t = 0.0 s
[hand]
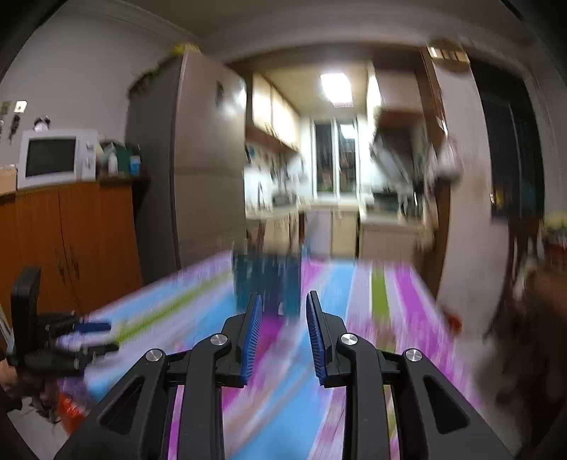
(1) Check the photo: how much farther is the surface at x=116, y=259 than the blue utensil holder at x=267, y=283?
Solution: 0.397 m
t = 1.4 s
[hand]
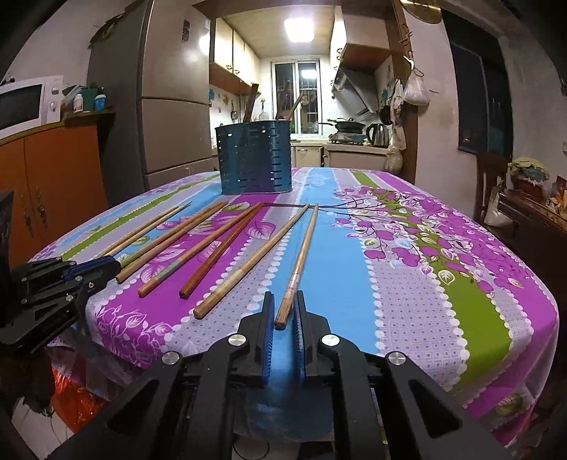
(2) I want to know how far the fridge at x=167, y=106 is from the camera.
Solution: 0.771 m
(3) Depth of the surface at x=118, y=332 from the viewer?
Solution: 0.108 m
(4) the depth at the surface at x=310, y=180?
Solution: 0.495 m
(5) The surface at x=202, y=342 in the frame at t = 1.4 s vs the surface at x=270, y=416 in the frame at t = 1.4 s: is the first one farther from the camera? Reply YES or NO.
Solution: YES
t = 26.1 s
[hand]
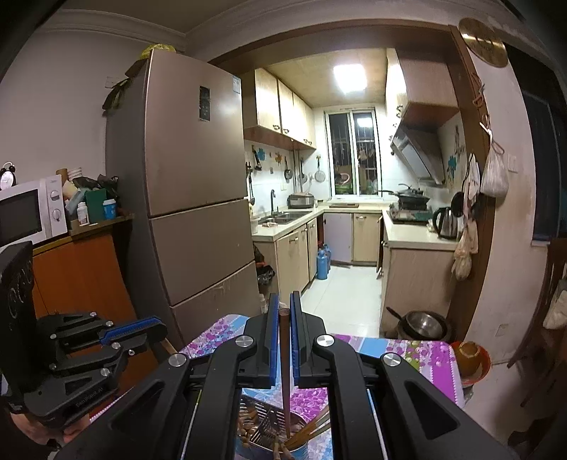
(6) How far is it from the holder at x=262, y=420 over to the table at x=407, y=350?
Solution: 0.423 m
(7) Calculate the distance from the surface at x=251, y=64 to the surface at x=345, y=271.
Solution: 2.507 m
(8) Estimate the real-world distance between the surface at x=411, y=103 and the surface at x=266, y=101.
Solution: 1.223 m
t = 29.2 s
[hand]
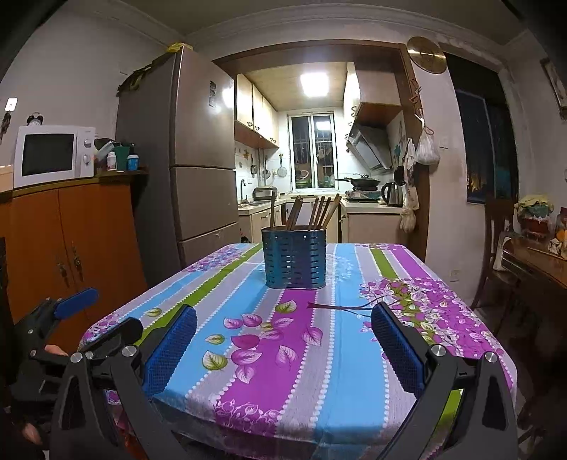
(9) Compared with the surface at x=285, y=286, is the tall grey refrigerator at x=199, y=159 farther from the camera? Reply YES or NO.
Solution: YES
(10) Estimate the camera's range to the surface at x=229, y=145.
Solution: 1.254 m
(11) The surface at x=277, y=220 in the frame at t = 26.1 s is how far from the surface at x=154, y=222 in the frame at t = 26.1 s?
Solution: 1.537 m
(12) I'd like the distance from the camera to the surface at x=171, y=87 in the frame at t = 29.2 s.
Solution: 0.766 m
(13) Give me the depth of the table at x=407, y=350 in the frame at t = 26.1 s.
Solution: 0.472 m
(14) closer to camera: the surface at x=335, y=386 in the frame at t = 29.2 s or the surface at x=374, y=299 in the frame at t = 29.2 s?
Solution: the surface at x=335, y=386 in the frame at t = 29.2 s
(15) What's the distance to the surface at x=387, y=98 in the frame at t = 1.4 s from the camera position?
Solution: 1.435 m
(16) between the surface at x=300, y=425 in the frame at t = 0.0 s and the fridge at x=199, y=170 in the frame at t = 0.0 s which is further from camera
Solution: the fridge at x=199, y=170 in the frame at t = 0.0 s
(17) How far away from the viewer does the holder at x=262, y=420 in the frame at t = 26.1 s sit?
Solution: 0.280 m
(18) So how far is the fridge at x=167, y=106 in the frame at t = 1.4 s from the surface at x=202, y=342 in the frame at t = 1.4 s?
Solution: 1.073 m
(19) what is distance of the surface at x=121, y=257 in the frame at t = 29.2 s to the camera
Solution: 0.817 m
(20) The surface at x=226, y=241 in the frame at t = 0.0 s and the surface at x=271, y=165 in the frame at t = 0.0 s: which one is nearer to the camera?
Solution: the surface at x=226, y=241 in the frame at t = 0.0 s
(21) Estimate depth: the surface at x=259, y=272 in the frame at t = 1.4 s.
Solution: 0.170 m
